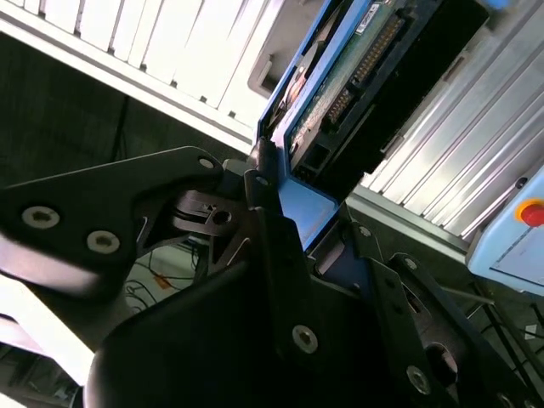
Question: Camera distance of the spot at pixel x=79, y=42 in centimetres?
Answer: 39.2 cm.

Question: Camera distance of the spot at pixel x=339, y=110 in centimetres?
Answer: 12.2 cm.

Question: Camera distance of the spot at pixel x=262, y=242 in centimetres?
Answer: 8.7 cm.

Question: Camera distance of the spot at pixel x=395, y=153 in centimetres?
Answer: 45.2 cm.

